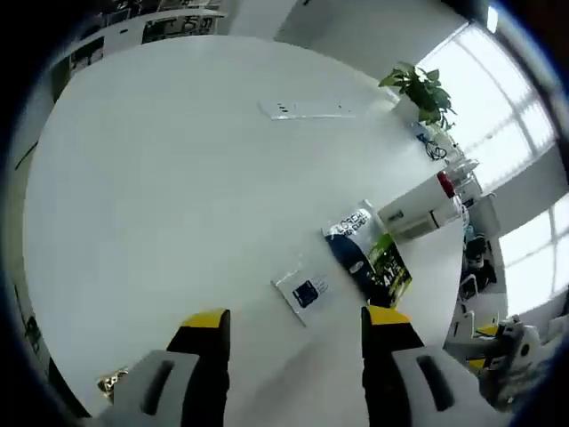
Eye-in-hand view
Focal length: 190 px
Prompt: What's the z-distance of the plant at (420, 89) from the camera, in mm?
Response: 566 millimeters

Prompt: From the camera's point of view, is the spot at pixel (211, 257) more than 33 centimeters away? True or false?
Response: false

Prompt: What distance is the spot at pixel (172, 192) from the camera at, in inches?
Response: 6.3 inches

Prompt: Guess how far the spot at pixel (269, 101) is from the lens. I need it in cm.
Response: 28.4 centimeters

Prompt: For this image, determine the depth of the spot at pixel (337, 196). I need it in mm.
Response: 256 millimeters

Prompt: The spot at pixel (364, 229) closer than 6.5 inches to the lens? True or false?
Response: false

